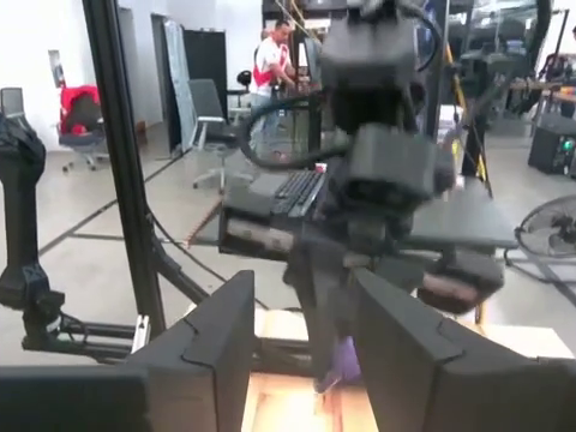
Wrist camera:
Question: Estimate how far from the lens pixel <162, 275> is. (Unit: cm) Return JSON.
Answer: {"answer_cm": 69}

Question: I want to know how far pixel <162, 275> is from pixel <343, 241>. (Unit: cm) Return JSON.
Answer: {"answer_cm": 52}

Question: Depth to pixel <517, 262>, please. (Unit: cm) Return JSON.
Answer: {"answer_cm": 280}

Question: is pixel <559, 352> behind pixel <3, 29> depth-wise
Return JSON.
Answer: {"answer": false}

Question: Which lies at the greater depth: pixel <94, 138> or pixel <529, 234>? Return JSON.
Answer: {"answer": "pixel <94, 138>"}

Question: What's the range from the camera to pixel <343, 241> in cm? Return JSON.
Answer: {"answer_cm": 25}

Question: Tell me the distance between pixel <517, 262> and pixel <3, 29>. (Unit: cm) Return JSON.
Answer: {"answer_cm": 608}

